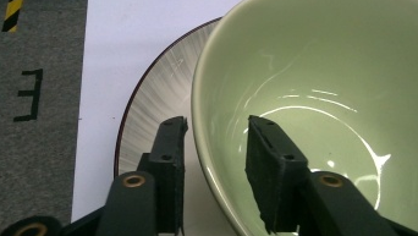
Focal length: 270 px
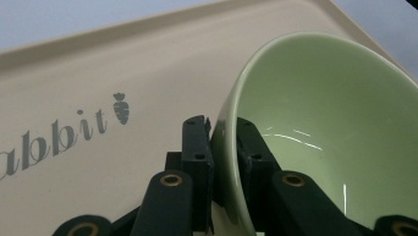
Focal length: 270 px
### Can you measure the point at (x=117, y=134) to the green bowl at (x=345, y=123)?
11.3 cm

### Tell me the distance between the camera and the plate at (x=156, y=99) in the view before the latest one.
12.8 cm

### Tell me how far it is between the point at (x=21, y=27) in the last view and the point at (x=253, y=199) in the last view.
15.7 cm

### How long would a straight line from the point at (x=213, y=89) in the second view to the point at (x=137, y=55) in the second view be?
5.3 cm

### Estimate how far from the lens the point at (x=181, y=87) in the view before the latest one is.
14.1 cm

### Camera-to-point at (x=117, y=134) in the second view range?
13.2 cm

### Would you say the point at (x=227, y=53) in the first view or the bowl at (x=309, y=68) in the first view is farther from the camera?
the bowl at (x=309, y=68) in the first view

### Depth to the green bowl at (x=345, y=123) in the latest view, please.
13.5 cm

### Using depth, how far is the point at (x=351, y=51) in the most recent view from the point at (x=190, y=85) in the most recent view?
9.1 cm

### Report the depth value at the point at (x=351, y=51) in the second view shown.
10.4 cm

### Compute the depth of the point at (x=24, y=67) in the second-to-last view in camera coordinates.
81.0 cm

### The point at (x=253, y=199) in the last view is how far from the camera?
7.5 cm

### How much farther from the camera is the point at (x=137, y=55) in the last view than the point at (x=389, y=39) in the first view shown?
4.3 cm

